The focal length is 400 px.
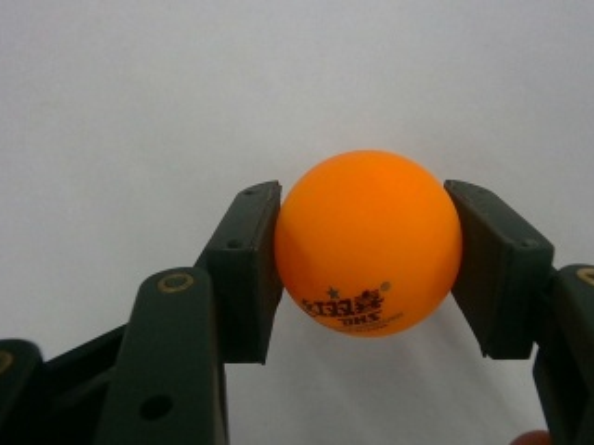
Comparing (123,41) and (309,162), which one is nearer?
(309,162)

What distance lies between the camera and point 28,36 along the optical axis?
172 millimetres

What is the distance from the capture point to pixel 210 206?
147 mm

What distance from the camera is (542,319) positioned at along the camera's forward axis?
7.2cm

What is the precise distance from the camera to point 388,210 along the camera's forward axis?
82mm

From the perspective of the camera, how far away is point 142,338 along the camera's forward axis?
6.3 cm

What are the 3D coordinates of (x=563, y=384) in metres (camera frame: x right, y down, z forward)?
(0.046, 0.028, 0.065)

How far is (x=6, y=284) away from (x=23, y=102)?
7.1 cm

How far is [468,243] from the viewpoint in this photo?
88 mm

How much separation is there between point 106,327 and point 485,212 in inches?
5.22

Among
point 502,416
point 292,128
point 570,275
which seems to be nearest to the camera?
point 570,275

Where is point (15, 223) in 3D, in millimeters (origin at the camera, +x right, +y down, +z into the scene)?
(-106, 0, 163)

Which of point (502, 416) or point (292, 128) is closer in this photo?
point (502, 416)

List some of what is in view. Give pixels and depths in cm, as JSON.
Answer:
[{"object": "ball", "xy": [368, 243], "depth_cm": 8.1}]

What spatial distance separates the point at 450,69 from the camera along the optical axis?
0.136m

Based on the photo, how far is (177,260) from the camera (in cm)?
14.7

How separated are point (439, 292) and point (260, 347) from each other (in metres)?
0.040
